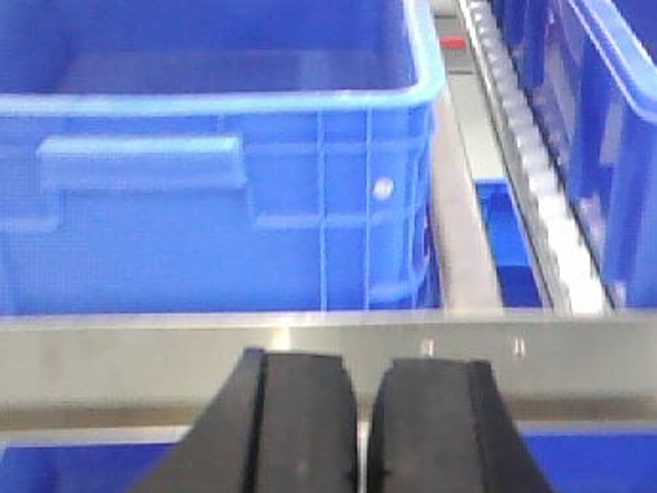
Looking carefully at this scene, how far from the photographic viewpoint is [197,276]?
56.2 cm

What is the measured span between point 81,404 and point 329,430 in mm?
486

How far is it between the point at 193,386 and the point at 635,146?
29.2 centimetres

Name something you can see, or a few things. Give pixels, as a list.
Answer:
- upper-tier crate [155, 111]

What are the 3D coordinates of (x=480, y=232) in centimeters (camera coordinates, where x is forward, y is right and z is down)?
(63.4, 10.2, -1.0)

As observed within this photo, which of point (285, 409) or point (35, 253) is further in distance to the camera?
point (35, 253)

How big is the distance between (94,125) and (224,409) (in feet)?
1.36

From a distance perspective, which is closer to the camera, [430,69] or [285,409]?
[285,409]

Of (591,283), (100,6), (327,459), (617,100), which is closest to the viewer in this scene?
(327,459)

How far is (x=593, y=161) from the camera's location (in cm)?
63.9

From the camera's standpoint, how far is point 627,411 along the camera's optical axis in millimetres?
611

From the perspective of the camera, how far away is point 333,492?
0.09m

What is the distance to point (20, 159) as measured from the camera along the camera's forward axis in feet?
1.67

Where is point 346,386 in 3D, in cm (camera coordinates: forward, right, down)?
(11.6, 0.2, 1.7)

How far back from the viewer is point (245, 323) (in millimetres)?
552

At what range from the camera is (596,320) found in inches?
22.47

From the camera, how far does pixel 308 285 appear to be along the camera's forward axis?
1.862 ft

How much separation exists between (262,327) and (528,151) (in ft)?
1.10
